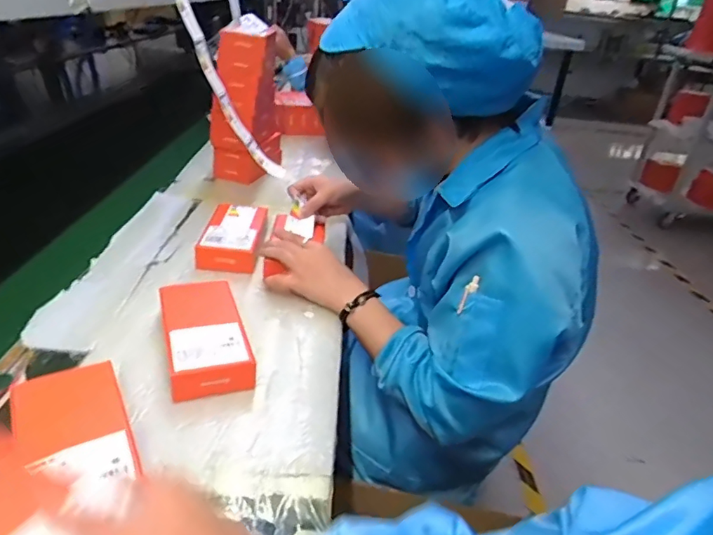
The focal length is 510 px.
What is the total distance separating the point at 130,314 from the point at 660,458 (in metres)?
2.086

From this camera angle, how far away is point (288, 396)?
0.616 meters

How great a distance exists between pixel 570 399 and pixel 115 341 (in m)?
2.097

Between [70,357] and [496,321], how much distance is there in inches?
20.27

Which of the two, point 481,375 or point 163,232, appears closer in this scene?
point 481,375

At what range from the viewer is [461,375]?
0.615 m

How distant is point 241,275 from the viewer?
2.754 ft

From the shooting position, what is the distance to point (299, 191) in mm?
1168

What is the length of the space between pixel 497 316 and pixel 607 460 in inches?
72.94

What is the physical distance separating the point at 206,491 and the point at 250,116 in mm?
850

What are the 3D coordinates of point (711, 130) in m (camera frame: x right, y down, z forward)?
(1.446, -0.555, 2.058)

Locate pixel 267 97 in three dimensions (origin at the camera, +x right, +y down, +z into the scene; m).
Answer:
(-0.205, -0.390, 1.159)

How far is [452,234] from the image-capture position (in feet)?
2.008

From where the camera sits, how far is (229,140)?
3.865 ft

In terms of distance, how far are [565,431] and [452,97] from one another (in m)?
1.959

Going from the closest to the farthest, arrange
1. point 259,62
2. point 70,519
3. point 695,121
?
point 70,519, point 259,62, point 695,121

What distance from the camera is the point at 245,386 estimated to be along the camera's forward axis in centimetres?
60.4

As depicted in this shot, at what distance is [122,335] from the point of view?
673 millimetres

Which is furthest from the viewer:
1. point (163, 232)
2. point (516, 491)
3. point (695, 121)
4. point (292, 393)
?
point (695, 121)

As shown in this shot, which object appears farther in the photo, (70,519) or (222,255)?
(222,255)

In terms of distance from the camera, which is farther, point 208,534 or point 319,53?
point 319,53

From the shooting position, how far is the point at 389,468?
83.1cm

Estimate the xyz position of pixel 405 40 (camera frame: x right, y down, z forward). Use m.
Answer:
(0.053, -0.244, 0.545)
